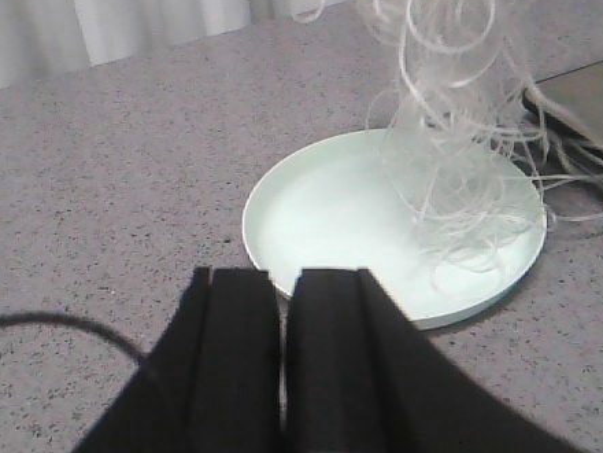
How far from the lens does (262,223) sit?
1.451 ft

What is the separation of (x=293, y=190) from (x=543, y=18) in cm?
35.2

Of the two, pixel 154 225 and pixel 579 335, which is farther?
pixel 154 225

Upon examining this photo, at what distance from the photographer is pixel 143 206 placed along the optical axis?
485 mm

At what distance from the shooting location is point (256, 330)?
0.098 meters

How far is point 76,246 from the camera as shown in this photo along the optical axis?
1.504 ft

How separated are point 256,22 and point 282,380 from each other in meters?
0.684

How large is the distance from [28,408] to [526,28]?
0.539 m

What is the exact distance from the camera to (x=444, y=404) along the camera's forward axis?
0.077 m

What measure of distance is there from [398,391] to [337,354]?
0.054 ft

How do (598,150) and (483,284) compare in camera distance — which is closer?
(483,284)

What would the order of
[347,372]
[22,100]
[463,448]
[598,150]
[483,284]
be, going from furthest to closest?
[22,100], [598,150], [483,284], [347,372], [463,448]

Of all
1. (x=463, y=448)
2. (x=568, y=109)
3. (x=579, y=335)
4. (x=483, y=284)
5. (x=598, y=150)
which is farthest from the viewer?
(x=568, y=109)

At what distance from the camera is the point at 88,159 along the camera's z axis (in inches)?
21.36

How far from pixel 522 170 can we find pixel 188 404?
0.409 meters

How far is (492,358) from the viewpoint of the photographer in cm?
35.3

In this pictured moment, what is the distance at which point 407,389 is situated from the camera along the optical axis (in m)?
0.080

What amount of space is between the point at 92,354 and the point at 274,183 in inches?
6.46

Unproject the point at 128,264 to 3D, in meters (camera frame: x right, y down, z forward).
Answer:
(-0.112, 0.024, 0.438)

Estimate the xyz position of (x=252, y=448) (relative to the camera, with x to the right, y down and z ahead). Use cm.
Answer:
(-0.6, 2.5, 7.9)

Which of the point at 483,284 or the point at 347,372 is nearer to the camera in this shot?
the point at 347,372

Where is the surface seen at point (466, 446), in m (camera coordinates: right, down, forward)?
(0.016, 0.022, 0.070)

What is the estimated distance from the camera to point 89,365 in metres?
0.376
